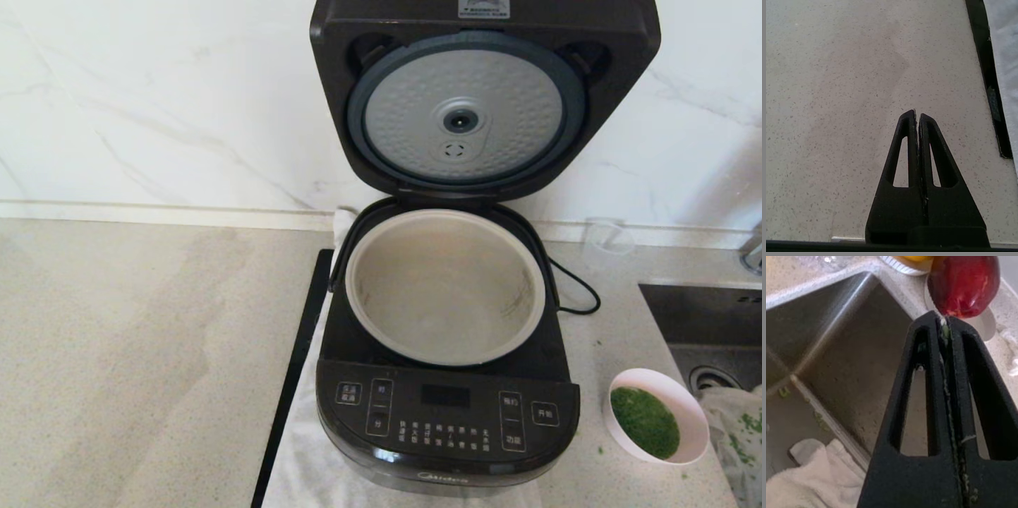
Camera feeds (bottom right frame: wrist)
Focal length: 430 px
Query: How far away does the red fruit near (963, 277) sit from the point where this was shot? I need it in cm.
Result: Approximately 44.0 centimeters.
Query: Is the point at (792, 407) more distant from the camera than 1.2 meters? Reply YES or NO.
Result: NO
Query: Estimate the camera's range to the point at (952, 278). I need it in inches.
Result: The point at (952, 278) sits about 17.4 inches away.
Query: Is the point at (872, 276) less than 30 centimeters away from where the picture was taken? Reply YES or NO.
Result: NO
